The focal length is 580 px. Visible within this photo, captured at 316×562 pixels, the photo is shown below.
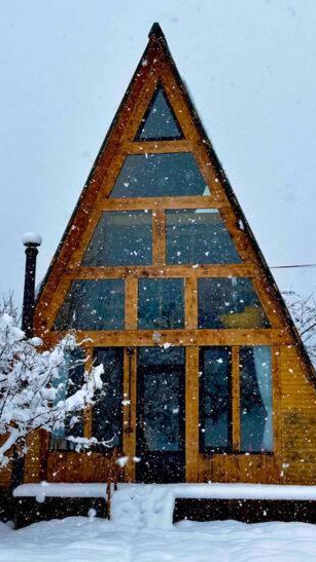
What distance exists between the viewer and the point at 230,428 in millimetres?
9808

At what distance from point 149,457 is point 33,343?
3.16 meters

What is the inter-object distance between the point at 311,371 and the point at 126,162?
16.3 ft

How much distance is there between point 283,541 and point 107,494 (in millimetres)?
2938

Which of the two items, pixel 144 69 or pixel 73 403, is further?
pixel 144 69

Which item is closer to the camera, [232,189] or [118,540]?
[118,540]

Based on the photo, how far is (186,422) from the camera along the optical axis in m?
9.89

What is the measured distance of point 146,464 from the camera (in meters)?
9.89

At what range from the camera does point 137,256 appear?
34.3ft

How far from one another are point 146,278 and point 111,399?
2204 mm

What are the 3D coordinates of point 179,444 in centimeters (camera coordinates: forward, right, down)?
(993, 37, 278)

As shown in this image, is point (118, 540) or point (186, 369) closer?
point (118, 540)

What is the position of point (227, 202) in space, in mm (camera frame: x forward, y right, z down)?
(10227, 1252, -1401)

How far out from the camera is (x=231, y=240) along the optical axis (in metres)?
10.2

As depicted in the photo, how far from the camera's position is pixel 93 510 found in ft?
31.0

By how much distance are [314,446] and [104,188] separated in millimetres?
5778

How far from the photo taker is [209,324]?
10.1 meters

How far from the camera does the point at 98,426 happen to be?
399 inches

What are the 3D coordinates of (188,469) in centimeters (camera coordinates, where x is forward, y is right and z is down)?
(973, 52, 313)

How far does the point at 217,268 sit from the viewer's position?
10.2 metres

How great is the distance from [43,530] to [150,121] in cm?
719
